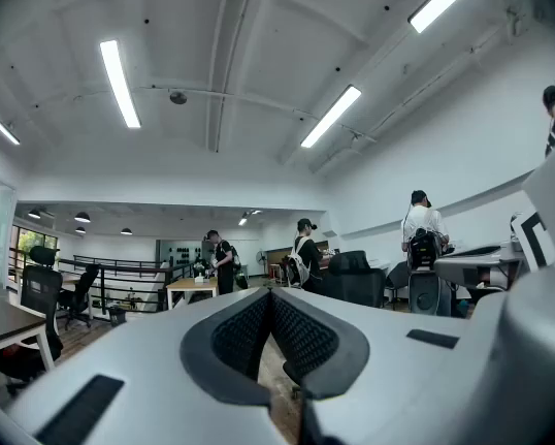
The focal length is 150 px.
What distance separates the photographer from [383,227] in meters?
2.763

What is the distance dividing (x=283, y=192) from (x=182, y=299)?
353.7cm

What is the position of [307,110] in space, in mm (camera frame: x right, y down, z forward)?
(547, -1947, 2322)

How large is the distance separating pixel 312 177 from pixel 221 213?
3.555 meters

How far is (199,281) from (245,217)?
336.1cm

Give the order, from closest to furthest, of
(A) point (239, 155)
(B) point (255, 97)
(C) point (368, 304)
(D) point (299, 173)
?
(C) point (368, 304)
(B) point (255, 97)
(A) point (239, 155)
(D) point (299, 173)

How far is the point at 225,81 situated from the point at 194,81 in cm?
54.6

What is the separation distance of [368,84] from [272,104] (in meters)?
1.461

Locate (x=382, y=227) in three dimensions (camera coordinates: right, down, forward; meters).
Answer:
(2.079, 0.129, 2.781)

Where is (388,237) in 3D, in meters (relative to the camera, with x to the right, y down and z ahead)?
(2.140, 0.328, 2.666)

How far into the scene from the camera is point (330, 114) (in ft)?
5.622

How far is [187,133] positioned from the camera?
2.567 metres

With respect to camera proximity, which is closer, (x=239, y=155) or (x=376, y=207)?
(x=376, y=207)

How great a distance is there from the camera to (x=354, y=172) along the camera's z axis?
3196 millimetres

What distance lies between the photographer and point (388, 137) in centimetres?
234.9

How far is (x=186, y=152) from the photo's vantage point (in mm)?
2762

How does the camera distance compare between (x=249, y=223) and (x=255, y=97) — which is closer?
(x=255, y=97)

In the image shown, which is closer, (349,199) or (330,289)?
(330,289)

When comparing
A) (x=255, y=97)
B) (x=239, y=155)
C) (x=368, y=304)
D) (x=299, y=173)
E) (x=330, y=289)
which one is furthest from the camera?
(x=299, y=173)

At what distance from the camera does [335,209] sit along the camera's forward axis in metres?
3.787

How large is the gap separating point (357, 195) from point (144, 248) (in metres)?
7.973

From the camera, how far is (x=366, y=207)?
297.6 centimetres

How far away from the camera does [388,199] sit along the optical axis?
2530 mm
